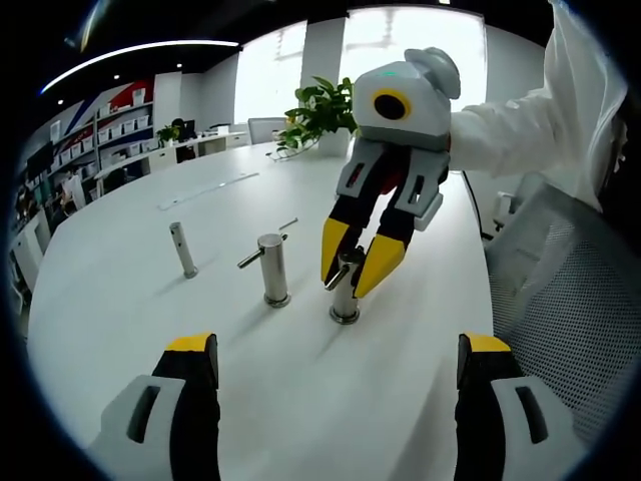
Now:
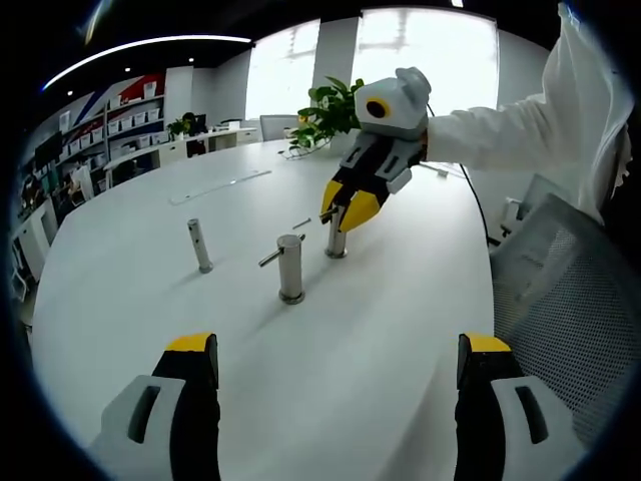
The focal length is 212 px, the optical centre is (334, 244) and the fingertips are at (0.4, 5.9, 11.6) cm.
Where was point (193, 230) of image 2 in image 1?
[175, 233]
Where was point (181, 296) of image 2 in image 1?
[167, 301]
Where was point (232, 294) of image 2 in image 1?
[217, 298]
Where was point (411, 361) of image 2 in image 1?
[408, 362]
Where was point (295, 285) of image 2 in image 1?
[279, 287]
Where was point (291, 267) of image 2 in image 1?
[273, 267]
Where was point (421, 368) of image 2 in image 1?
[419, 369]
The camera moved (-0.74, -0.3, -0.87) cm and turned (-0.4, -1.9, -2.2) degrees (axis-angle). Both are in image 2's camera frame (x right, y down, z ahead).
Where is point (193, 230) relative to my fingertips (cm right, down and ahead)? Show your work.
In image 1: (175, 233)
Lens distortion: too large to triangulate
Estimated depth: about 18.3 cm
Right of the camera: about -14.6 cm
Down from the camera: about -1.5 cm
Offset = (right, down, depth) - fingertips = (-14.6, -1.5, 18.3) - (0.4, 5.9, 11.6) = (-15.0, -7.4, 6.7) cm
Is that point where the fingertips would close? no
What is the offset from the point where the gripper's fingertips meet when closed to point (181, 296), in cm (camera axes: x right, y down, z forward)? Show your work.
In image 1: (167, 301)
Lens distortion: too large to triangulate
Estimated depth: about 17.7 cm
Right of the camera: about -16.2 cm
Down from the camera: about 5.5 cm
Offset = (right, down, depth) - fingertips = (-16.2, 5.5, 17.7) - (0.4, 5.9, 11.6) = (-16.6, -0.4, 6.1) cm
Is that point where the fingertips would close? no
